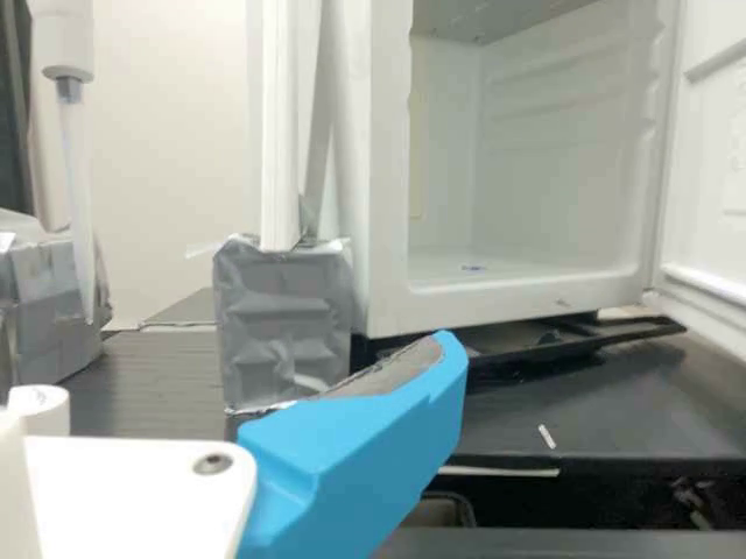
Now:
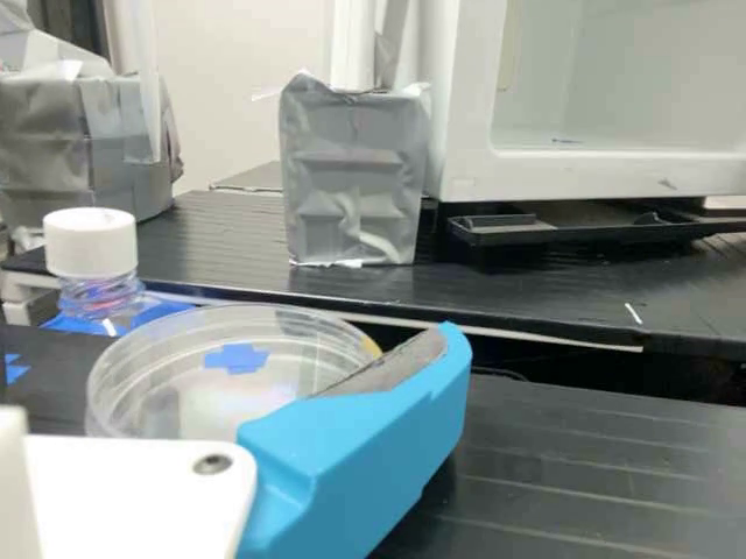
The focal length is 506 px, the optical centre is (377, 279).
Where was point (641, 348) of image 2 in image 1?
[557, 472]
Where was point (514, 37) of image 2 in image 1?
[421, 175]
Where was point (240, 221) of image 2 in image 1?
[173, 365]
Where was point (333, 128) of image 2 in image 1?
[265, 283]
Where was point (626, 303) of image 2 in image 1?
[539, 426]
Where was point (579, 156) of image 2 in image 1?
[485, 287]
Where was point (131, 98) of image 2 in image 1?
[62, 258]
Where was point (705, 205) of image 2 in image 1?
[598, 317]
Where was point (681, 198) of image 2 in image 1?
[576, 314]
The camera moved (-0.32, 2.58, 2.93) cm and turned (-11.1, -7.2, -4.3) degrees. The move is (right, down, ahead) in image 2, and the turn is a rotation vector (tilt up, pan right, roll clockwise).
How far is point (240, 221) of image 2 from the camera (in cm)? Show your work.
Same point in image 1: (173, 365)
Lens distortion: small
Corrected for the turn = (173, 365) rotated by (11.1, 7.2, 4.3) degrees = (244, 252)
Disparity in y = 252 - 221 = 31 px
Pixels from centre = 252 - 279 = -27 px
Depth = (focal length · move down - pixels from centre · move ahead) / disparity = (506 · 2.58 - (-27) · 2.93) / 31 = (1305.48 - (-79.11)) / 31 = 1384.59 / 31 = 44.7 cm
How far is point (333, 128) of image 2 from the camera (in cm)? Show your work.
Same point in image 1: (265, 283)
Lens distortion: small
Corrected for the turn = (265, 283) rotated by (11.1, 7.2, 4.3) degrees = (333, 179)
Disparity in y = 179 - 128 = 51 px
Pixels from centre = 179 - 279 = -100 px
Depth = (focal length · move down - pixels from centre · move ahead) / disparity = (506 · 2.58 - (-100) · 2.93) / 51 = (1305.48 - (-293)) / 51 = 1598.48 / 51 = 31.3 cm
